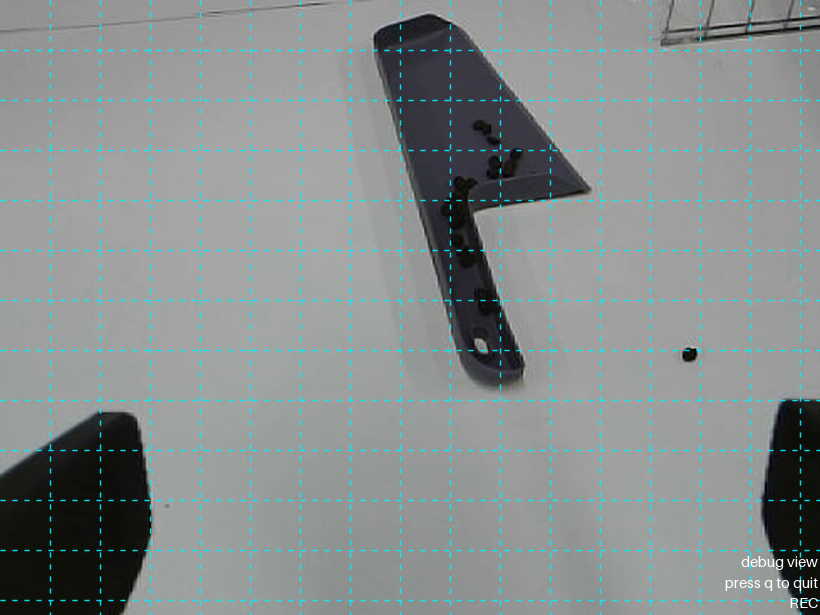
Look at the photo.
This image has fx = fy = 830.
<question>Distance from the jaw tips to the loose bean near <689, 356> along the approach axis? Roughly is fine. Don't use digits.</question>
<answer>two hundred eighty-seven millimetres</answer>
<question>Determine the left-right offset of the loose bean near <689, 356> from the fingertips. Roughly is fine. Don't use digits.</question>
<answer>right: one hundred thirty millimetres</answer>
